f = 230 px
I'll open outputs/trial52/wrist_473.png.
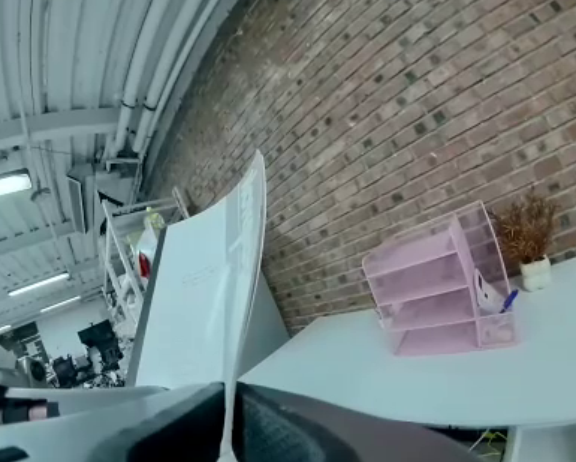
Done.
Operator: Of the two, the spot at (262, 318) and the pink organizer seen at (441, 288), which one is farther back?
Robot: the spot at (262, 318)
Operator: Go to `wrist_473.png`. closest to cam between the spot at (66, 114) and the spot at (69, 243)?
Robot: the spot at (66, 114)
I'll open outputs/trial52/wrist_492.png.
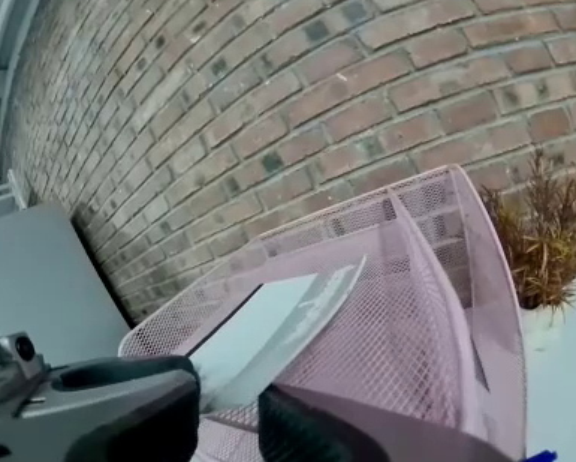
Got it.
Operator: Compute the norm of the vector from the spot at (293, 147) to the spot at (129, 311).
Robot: approximately 0.92 meters
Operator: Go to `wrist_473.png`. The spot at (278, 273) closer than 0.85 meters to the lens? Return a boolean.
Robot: false
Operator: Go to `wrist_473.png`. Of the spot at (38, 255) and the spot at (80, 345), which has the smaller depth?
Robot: the spot at (38, 255)
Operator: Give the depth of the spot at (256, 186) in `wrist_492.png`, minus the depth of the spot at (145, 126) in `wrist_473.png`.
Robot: -0.98 meters
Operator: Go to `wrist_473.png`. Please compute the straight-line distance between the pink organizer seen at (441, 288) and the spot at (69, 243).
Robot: approximately 4.12 meters
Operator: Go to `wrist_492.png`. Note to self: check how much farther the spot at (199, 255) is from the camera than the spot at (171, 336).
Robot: approximately 0.39 meters
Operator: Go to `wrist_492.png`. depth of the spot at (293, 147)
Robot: approximately 0.44 meters
